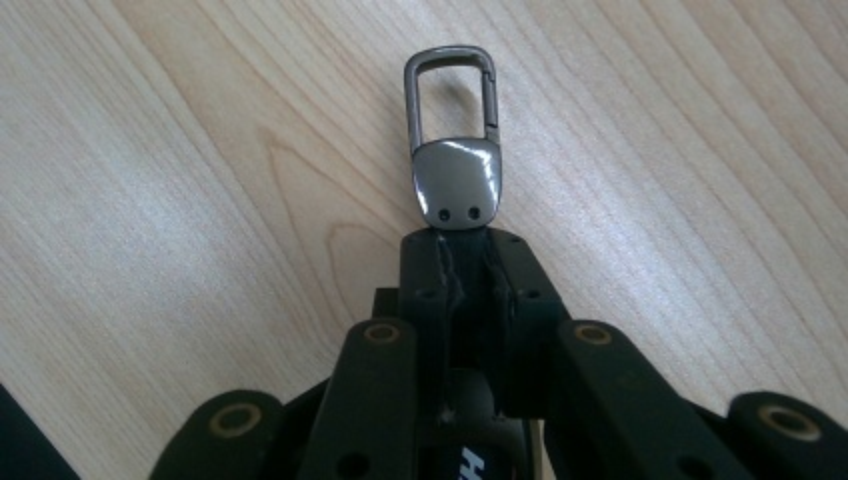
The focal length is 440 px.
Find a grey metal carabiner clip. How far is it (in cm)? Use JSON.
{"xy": [455, 163], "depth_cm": 8.1}
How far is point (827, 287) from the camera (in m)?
0.119
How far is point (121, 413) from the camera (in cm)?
11.9
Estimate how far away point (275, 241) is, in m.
0.117
